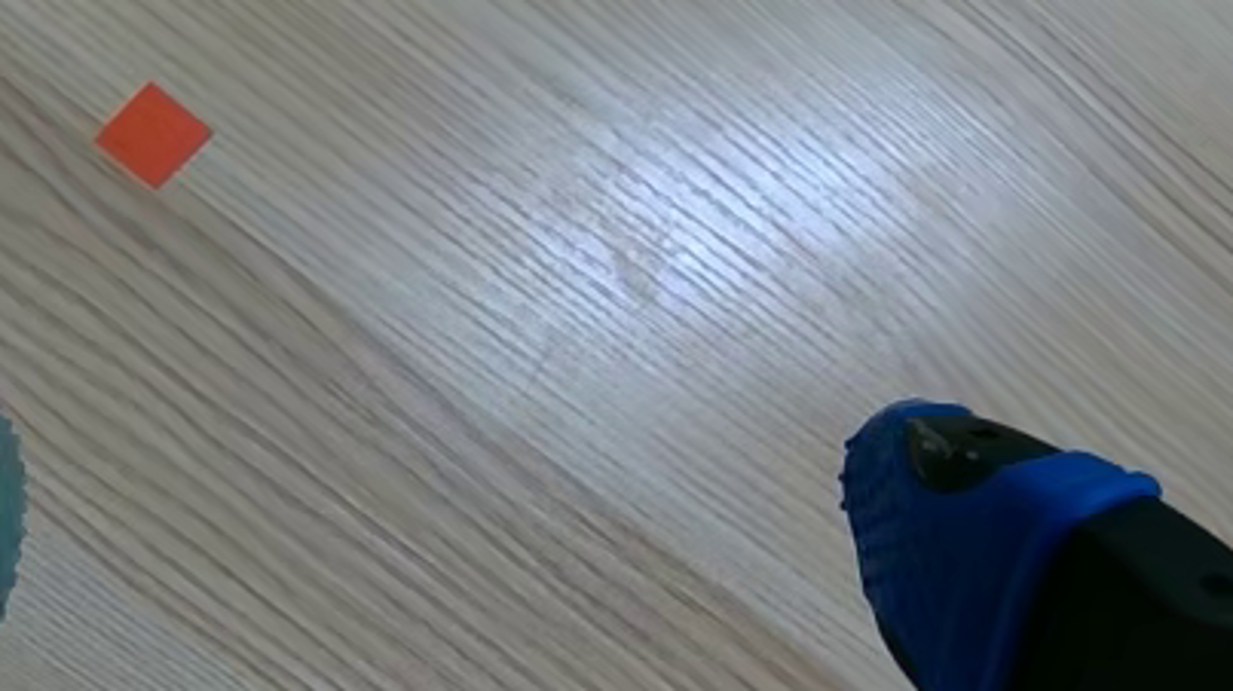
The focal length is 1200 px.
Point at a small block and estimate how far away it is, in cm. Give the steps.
Location: (154, 133)
Endpoints: (122, 168), (182, 107)
Size in the image = sqrt((182 - 122)^2 + (168 - 107)^2) = 86 px
Real size: about 2.1 cm
Distance from the camera = focal length * real size / size in the image = 1200 * 2.1 / 86 = 29.3 cm
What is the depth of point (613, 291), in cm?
31.2
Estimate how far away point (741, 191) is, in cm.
32.5
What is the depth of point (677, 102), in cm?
32.3
